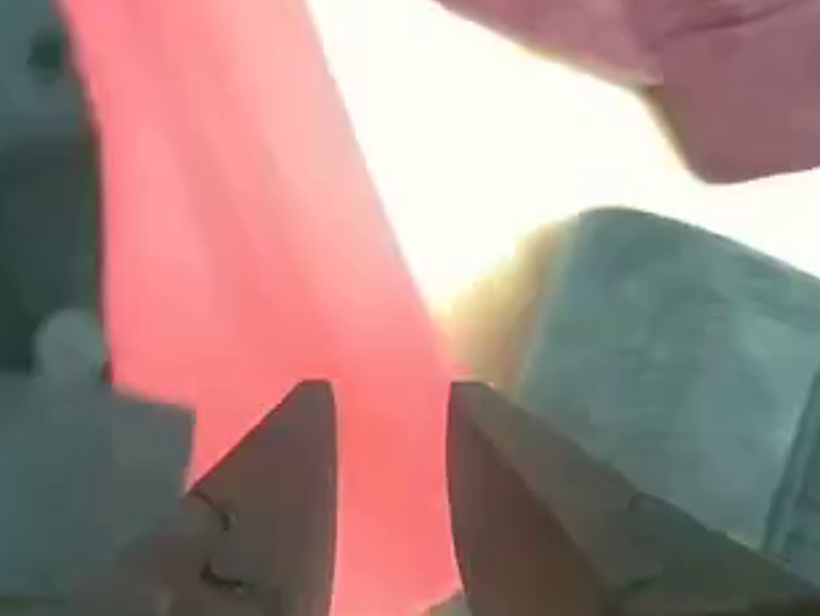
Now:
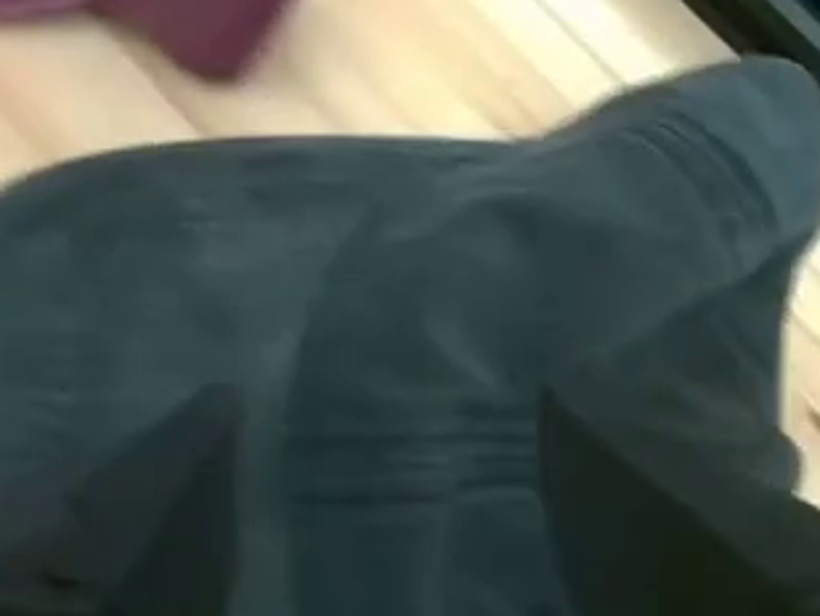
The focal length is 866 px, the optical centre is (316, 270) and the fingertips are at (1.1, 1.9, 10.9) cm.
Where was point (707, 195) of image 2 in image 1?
out of view
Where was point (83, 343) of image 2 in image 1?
[664, 373]
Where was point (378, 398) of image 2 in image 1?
out of view
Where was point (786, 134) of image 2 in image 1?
out of view
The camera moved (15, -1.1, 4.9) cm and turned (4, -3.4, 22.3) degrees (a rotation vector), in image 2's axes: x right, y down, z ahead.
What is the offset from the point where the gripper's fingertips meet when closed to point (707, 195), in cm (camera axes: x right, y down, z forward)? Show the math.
In image 1: out of view, so can't triangulate
Depth ≈ 17.9 cm
Right of the camera = (x − centre x) × depth / focal length = (707 − 316) × 17.9 / 866 = 8.1 cm
Down from the camera = (y − centre y) × depth / focal length = (195 − 270) × 17.9 / 866 = -1.6 cm
Offset = (right, down, depth) − fingertips = (8.1, -1.6, 17.9) − (1.1, 1.9, 10.9) = (7.0, -3.5, 7.0) cm
Between the fingers? no
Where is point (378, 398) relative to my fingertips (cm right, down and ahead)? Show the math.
In image 1: out of view, so can't triangulate
Depth ≈ 17.1 cm
Right of the camera = (x − centre x) × depth / focal length = (378 − 316) × 17.1 / 866 = 1.2 cm
Down from the camera = (y − centre y) × depth / focal length = (398 − 270) × 17.1 / 866 = 2.5 cm
Offset = (right, down, depth) − fingertips = (1.2, 2.5, 17.1) − (1.1, 1.9, 10.9) = (0.1, 0.6, 6.2) cm
Between the fingers? no
